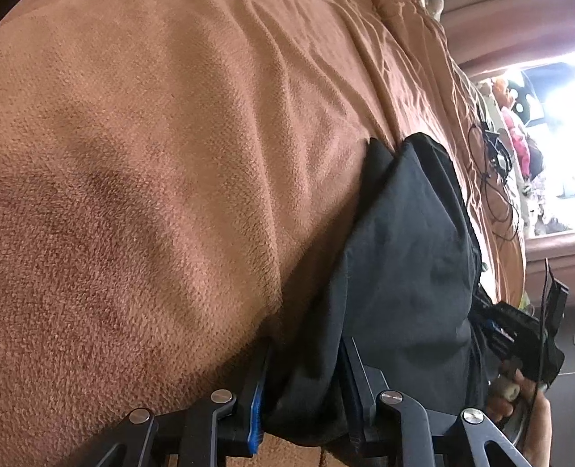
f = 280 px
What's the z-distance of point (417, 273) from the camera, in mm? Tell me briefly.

The depth of point (417, 273) is 175 mm.

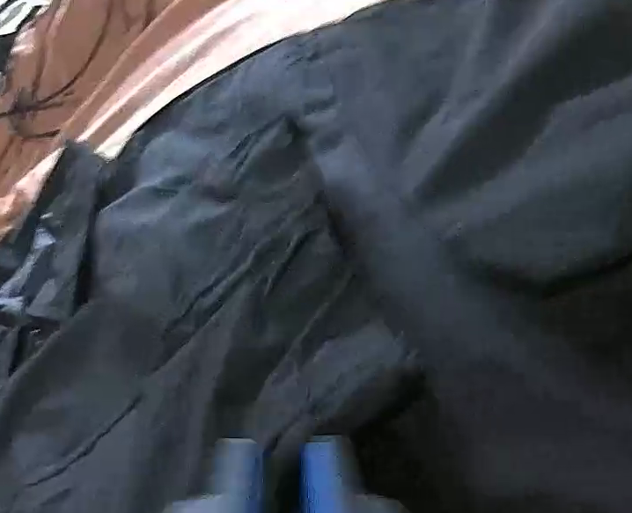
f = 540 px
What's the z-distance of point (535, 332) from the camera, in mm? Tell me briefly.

The depth of point (535, 332) is 115 mm.

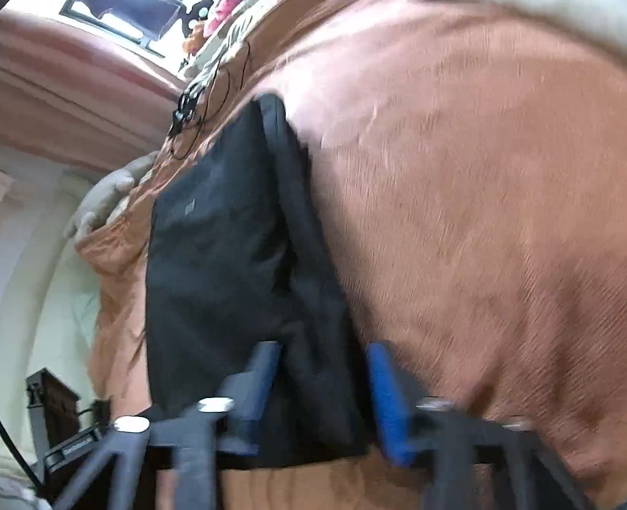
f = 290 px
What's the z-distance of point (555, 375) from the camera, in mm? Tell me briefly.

The depth of point (555, 375) is 66 mm.

